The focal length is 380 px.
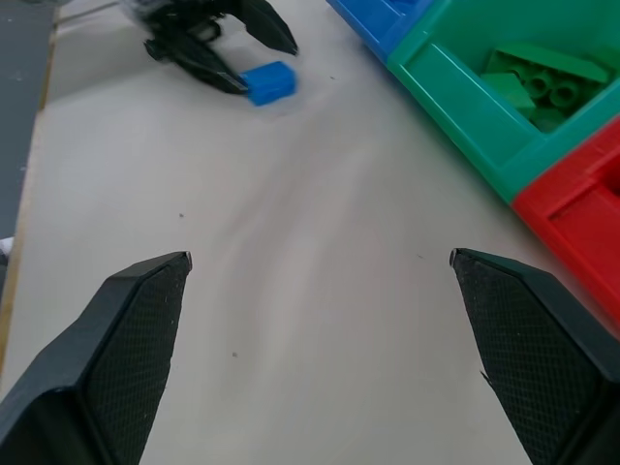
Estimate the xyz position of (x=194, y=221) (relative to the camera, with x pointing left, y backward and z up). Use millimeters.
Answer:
(60, -208, 6)

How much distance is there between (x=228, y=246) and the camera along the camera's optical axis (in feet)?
0.646

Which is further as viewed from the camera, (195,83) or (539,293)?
(195,83)

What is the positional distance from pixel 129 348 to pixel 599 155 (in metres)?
0.171

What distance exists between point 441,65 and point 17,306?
24.9 cm

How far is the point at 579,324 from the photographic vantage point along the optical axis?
0.064m

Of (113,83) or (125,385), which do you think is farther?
(113,83)

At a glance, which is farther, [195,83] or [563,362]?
[195,83]

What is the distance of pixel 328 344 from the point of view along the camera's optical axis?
164 mm

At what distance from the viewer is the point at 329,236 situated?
200 millimetres

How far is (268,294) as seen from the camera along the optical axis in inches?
7.07

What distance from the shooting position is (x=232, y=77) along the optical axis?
10.40 inches

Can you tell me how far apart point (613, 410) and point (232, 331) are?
13.7 centimetres

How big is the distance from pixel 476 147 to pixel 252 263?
0.417 feet

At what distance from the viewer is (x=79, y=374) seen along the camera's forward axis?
0.182 ft

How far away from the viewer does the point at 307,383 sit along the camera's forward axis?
154 mm

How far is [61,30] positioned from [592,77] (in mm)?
417

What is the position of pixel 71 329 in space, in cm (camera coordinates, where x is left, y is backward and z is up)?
(3.9, -6.3, -1.6)

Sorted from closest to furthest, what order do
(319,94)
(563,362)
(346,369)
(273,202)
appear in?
(563,362), (346,369), (273,202), (319,94)

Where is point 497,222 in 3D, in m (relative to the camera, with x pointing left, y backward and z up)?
(-0.100, -0.197, 0.005)

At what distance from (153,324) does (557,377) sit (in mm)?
74

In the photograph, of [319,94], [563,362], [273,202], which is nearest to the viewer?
[563,362]

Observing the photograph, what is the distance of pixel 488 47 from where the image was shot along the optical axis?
235mm
